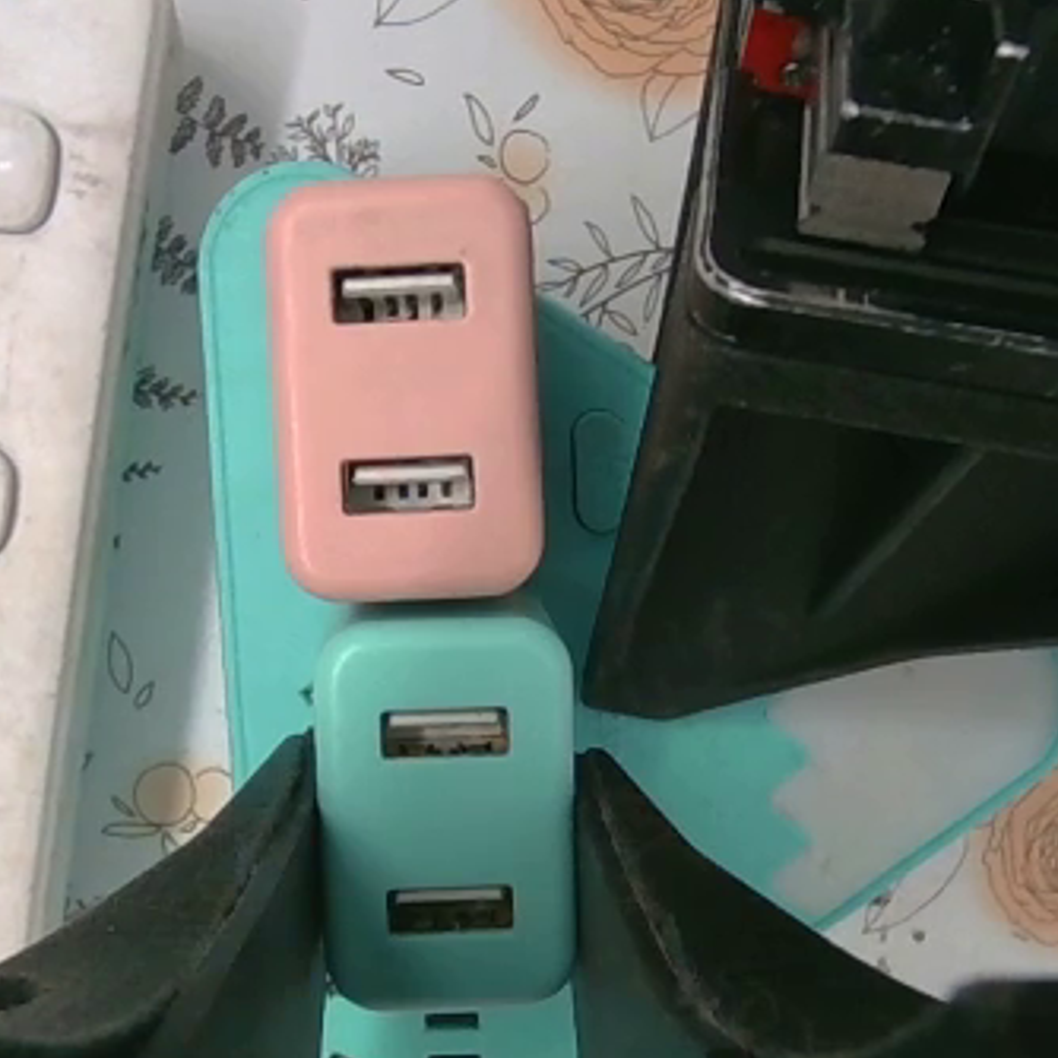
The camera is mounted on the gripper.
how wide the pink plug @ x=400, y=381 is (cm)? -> around 2.5 centimeters
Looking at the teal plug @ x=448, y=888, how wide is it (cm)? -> around 2.4 centimeters
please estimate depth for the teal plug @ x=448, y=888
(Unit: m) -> around 0.123 meters
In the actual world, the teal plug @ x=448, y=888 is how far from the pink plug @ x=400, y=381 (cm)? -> around 5.0 centimeters
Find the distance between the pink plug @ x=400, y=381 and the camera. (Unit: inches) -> around 4.6 inches
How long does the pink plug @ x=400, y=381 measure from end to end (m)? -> around 0.039 meters
